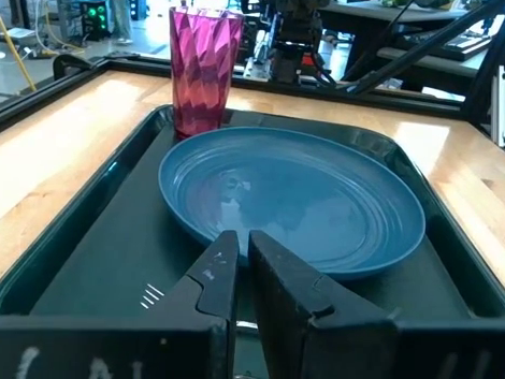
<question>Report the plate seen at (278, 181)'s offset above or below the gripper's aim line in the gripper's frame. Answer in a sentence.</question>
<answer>The gripper should go 76 mm down.</answer>
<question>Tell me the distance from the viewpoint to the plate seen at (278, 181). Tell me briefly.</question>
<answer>Approximately 410 mm.</answer>
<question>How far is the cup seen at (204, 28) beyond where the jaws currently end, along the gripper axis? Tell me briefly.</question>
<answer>About 343 mm.</answer>
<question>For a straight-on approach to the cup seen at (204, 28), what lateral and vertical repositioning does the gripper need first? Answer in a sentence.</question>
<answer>It needs 19 mm left and 93 mm up.</answer>
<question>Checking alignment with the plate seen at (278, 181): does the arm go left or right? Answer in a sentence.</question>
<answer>I'm going with right.</answer>
